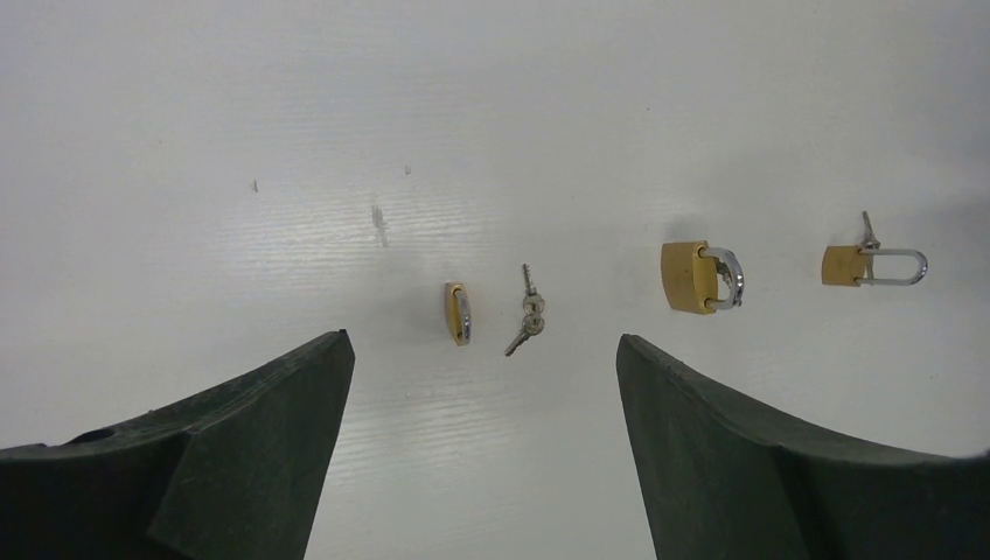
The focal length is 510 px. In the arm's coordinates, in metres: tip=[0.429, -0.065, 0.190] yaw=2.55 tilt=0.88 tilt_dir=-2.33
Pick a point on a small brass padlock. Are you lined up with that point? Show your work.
Small brass padlock: pixel (459, 306)
Going straight down, the gripper lands at: (442, 305)
Error right in the picture ≈ 0.008 m
Error up in the picture ≈ 0.001 m
Picture right, in the arm's axes = (cos(yaw), sin(yaw)) = (cos(2.55), sin(2.55)) = (-0.830, 0.558)
Picture up, in the arm's axes = (-sin(yaw), cos(yaw)) = (-0.558, -0.830)
Move = error right × picture right + error up × picture up = 0.008 × (-0.830, 0.558) + 0.001 × (-0.558, -0.830) = (-0.007, 0.004) m
Target = tip + move = (0.429, -0.065) + (-0.007, 0.004) = (0.422, -0.061) m
Distance to move = √((-0.007)² + 0.004²) = 0.008 m
Lined up (within 0.02 m)? 0.008 < 0.02, so yes
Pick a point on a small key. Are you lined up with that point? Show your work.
Small key: pixel (534, 323)
Going straight down, the gripper lands at: (442, 305)
Error right in the picture ≈ 0.062 m
Error up in the picture ≈ -0.014 m
Picture right, in the arm's axes = (cos(yaw), sin(yaw)) = (cos(2.55), sin(2.55)) = (-0.830, 0.558)
Picture up, in the arm's axes = (-sin(yaw), cos(yaw)) = (-0.558, -0.830)
Move = error right × picture right + error up × picture up = 0.062 × (-0.830, 0.558) + (-0.014) × (-0.558, -0.830) = (-0.044, 0.046) m
Target = tip + move = (0.429, -0.065) + (-0.044, 0.046) = (0.385, -0.019) m
Distance to move = √((-0.044)² + 0.046²) = 0.064 m
Lined up (within 0.02 m)? 0.064 ≥ 0.02, so no
